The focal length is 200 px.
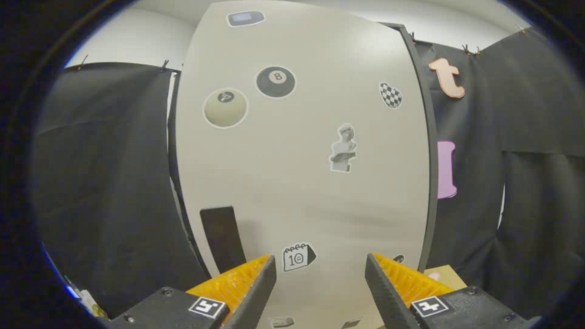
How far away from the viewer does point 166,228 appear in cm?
82.6

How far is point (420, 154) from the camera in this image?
0.266m

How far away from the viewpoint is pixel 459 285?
0.400m

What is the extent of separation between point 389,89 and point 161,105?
45.64 inches

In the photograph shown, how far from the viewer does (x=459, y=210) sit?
2.187 feet

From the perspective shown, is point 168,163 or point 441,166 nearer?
point 441,166

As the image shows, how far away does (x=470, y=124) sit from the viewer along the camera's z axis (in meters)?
0.626

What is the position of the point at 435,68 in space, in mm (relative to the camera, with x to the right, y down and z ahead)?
(685, -595, 661)

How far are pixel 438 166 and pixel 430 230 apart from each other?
5.55 inches

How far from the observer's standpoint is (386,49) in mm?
246

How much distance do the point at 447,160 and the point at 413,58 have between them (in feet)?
2.162

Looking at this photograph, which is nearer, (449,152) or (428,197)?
(428,197)

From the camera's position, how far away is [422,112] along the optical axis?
0.268 metres

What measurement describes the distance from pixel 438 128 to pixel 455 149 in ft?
0.461

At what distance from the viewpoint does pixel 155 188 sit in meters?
0.825

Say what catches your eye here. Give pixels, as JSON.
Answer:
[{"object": "dark rectangular handle", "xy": [221, 236]}, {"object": "shoe cabinet door", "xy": [299, 191]}]

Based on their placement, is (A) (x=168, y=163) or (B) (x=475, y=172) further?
(A) (x=168, y=163)

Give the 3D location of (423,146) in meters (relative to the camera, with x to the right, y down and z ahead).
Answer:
(0.213, -0.039, 0.268)
